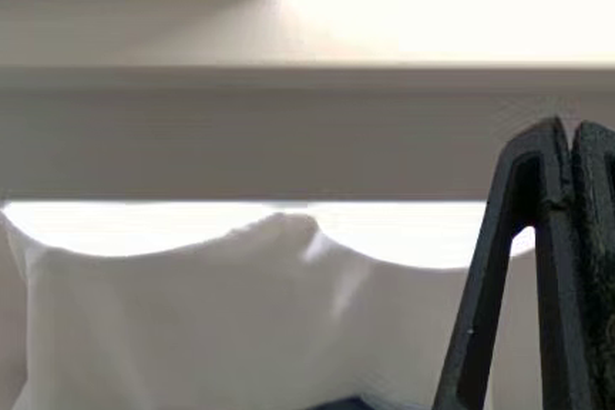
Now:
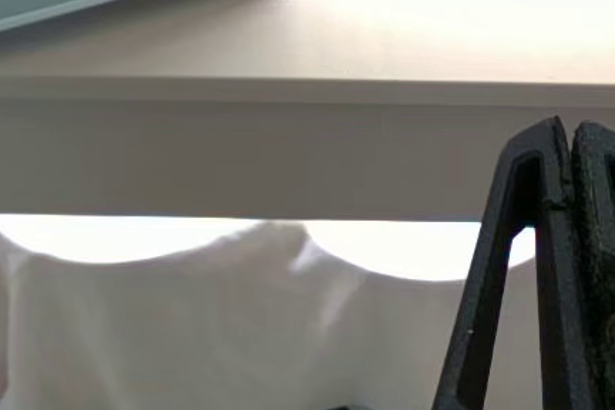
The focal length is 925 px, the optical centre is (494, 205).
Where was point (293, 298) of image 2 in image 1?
[305, 287]
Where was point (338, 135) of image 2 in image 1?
[345, 121]
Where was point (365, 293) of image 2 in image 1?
[375, 282]
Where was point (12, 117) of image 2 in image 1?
[29, 108]
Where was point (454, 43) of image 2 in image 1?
[457, 29]
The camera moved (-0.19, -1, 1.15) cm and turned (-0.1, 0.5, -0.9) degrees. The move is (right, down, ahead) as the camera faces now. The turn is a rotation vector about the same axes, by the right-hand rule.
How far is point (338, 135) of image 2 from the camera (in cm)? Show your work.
In image 1: (345, 121)
Lens distortion: small
Without the rotation = (345, 121) rotated by (0.1, -0.5, 0.9) degrees = (338, 117)
Disparity in y = 117 - 135 = -18 px
Pixels from centre = 117 - 205 = -88 px
Depth = (focal length * move down - pixels from centre * move ahead) / disparity = (925 * (-1) - (-88) * 1.15) / (-18) = (-925 - (-101.2)) / (-18) = -823.8 / (-18) = 45.8 cm
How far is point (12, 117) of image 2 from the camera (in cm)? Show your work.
In image 1: (29, 108)
Lens distortion: small
Without the rotation = (29, 108) rotated by (0.1, -0.5, 0.9) degrees = (20, 99)
Disparity in y = 99 - 117 = -18 px
Pixels from centre = 99 - 205 = -106 px
Depth = (focal length * move down - pixels from centre * move ahead) / disparity = (925 * (-1) - (-106) * 1.15) / (-18) = (-925 - (-121.9)) / (-18) = -803.1 / (-18) = 44.6 cm
